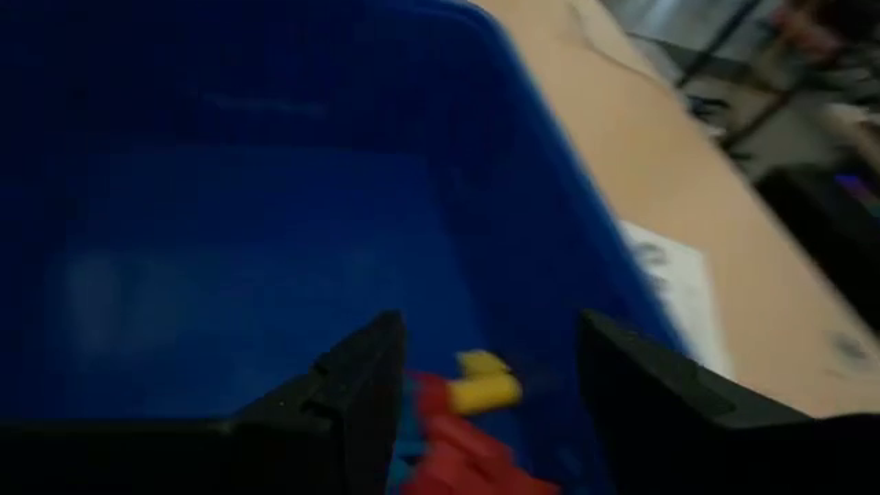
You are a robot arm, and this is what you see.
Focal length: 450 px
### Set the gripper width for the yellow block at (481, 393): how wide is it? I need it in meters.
0.031

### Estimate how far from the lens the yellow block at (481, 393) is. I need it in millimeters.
415

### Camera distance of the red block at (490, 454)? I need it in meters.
0.386

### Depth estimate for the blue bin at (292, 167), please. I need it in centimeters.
51.1

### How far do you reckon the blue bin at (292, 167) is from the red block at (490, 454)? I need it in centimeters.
36.7

